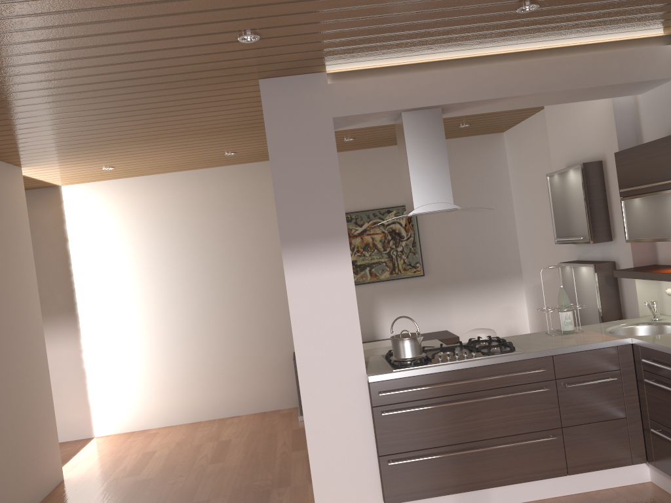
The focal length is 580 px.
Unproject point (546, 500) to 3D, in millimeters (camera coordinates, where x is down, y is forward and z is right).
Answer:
(1493, 3479, 1261)

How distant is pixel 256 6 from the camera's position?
7.90 ft

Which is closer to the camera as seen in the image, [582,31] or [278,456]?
[582,31]

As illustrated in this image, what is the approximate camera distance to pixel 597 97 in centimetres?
386

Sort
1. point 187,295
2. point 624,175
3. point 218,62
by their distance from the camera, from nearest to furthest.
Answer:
point 218,62, point 624,175, point 187,295

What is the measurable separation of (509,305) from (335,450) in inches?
145

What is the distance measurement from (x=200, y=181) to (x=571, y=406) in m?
4.36

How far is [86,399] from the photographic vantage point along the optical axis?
20.3 feet

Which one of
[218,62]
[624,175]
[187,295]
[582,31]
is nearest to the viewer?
[218,62]

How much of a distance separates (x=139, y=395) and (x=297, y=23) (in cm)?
482

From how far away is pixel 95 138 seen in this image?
14.1 feet

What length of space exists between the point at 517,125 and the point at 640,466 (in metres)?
3.67

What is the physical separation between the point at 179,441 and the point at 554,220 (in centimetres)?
403

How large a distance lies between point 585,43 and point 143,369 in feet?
16.9

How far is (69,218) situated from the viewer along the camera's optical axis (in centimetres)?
618

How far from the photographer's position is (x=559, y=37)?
3351mm

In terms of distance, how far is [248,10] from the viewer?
2430 millimetres

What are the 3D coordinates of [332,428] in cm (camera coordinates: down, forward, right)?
(104, 342, -2)

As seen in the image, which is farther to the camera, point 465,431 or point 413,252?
point 413,252

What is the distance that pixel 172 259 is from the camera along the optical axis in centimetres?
625

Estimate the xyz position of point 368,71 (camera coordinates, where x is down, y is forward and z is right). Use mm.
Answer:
(-1073, 3465, 197)

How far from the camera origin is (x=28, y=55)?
261 centimetres

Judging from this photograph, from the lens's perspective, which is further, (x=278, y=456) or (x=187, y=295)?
(x=187, y=295)
